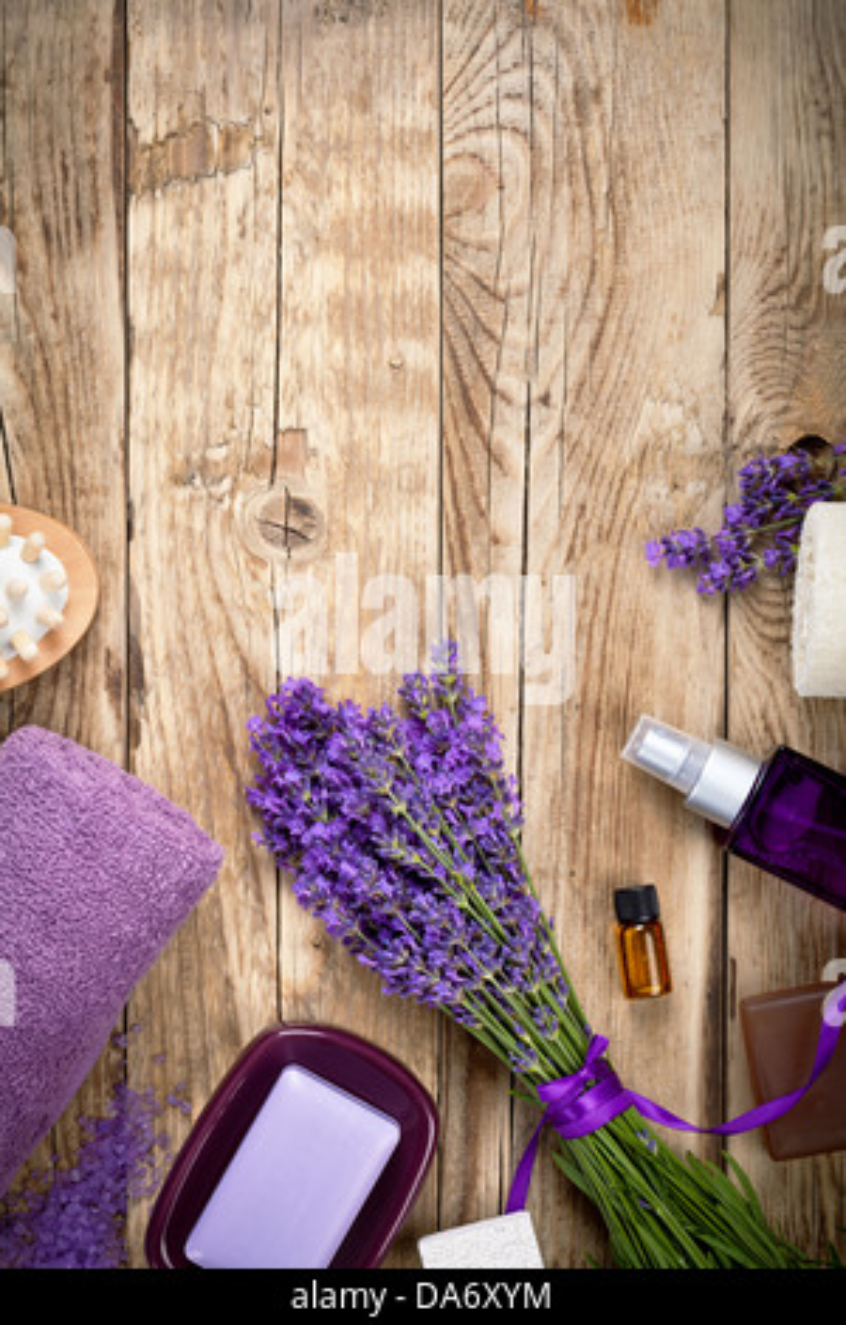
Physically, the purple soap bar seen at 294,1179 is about 3.5 in in length.
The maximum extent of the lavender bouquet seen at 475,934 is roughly 11.8 in.
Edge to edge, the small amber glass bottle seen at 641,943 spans 0.8 in.
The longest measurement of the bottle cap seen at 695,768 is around 2.1 in.
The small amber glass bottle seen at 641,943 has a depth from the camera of 30.1 in.
